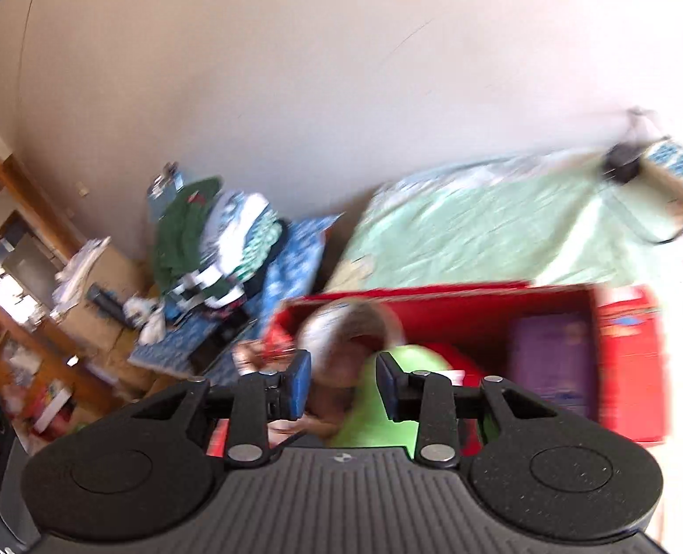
I'd like the distance from the camera to the point at (425, 410). Report lengths in m.
approximately 0.073 m
Which sits in front relative to the camera, the point at (360, 346) or the point at (586, 401)?
the point at (586, 401)
Please identify which of the point at (168, 276) and the point at (360, 179) is nearest the camera.
the point at (168, 276)
The point at (443, 98) or the point at (212, 229), farther from camera?
the point at (212, 229)
